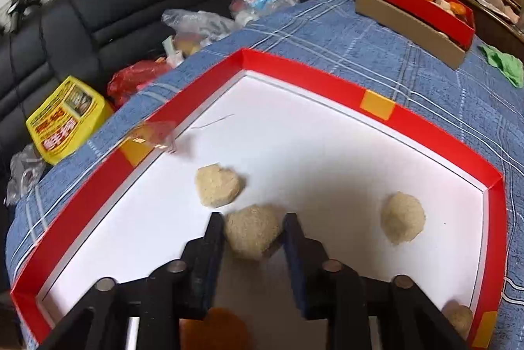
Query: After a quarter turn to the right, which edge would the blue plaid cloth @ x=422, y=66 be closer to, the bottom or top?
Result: bottom
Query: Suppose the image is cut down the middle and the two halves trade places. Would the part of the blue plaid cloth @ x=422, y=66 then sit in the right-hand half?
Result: no
